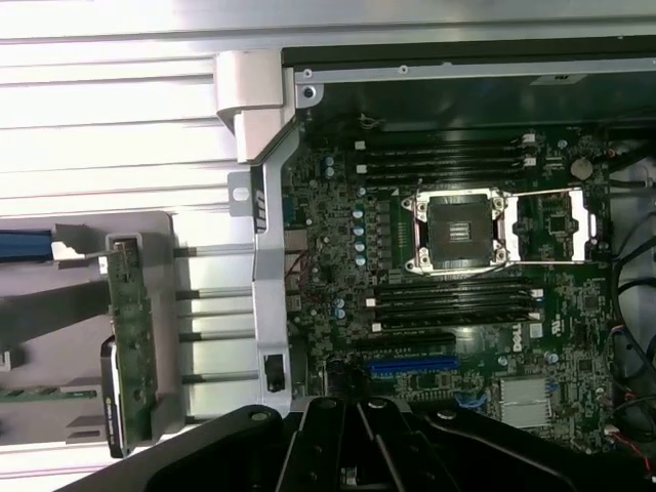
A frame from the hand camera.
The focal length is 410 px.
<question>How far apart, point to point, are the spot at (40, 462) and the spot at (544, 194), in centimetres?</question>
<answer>53.1 cm</answer>
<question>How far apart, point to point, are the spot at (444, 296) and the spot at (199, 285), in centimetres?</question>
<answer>22.5 cm</answer>
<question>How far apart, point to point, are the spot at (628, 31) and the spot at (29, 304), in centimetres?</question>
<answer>53.8 cm</answer>
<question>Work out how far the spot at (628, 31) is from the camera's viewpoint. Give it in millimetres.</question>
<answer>365 mm</answer>
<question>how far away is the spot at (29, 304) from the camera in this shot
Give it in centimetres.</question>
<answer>26.3 cm</answer>
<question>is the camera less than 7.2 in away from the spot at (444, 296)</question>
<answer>Nope</answer>
